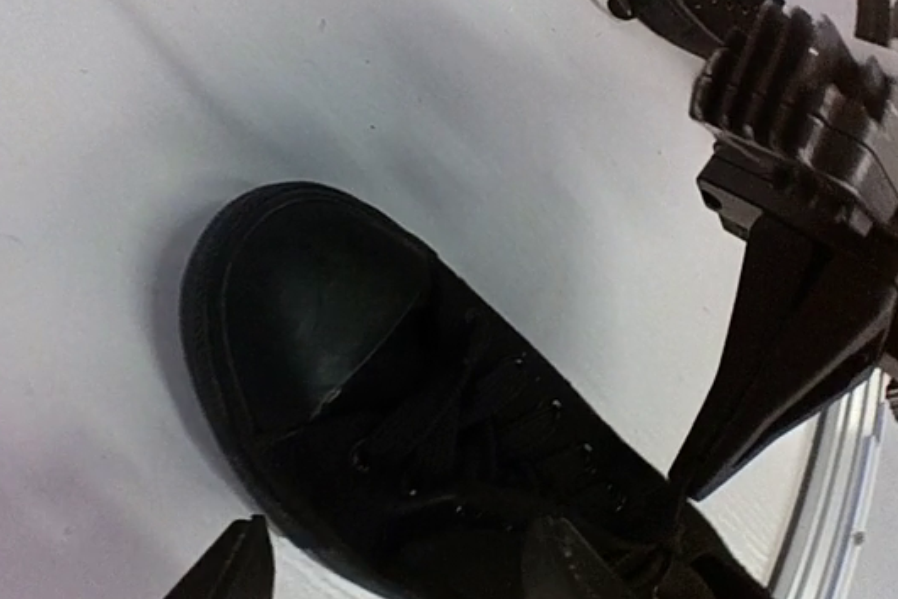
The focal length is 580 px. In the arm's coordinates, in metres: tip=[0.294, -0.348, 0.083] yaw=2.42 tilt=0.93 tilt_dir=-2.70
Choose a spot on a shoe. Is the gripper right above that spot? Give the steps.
Shoe: pixel (389, 418)
Spot straight below the gripper: (319, 521)
Offset right in the image ≈ 0.014 m
Offset up in the image ≈ 0.027 m
Image right, in the arm's axes = (cos(yaw), sin(yaw)) = (cos(2.42), sin(2.42)) = (-0.751, 0.661)
Image up, in the arm's axes = (-sin(yaw), cos(yaw)) = (-0.661, -0.751)
Move = offset right × image right + offset up × image up = 0.014 × (-0.751, 0.661) + 0.027 × (-0.661, -0.751) = (-0.028, -0.011) m
New position = tip + move = (0.294, -0.348) + (-0.028, -0.011) = (0.266, -0.359) m
Length of the move = √((-0.028)² + (-0.011)²) = 0.030 m
Lined up (within 0.02 m)? 0.030 ≥ 0.02, so no
